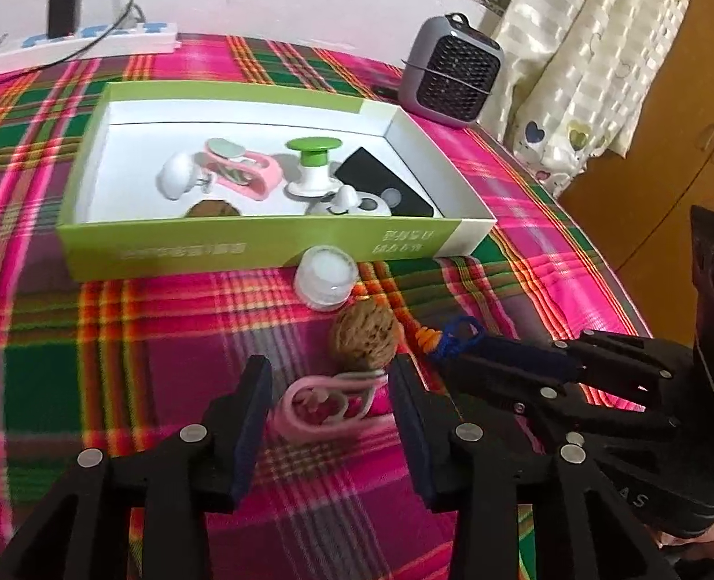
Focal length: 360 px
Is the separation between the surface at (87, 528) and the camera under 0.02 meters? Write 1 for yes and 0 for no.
0
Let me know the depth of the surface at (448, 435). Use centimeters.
It's roughly 8.1 centimeters from the lens.
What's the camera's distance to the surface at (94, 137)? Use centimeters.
14.9 centimeters, roughly.
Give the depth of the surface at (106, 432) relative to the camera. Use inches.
Approximately 3.8 inches.
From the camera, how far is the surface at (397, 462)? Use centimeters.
About 13.5 centimeters.
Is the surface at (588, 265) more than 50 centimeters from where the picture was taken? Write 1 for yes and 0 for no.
0
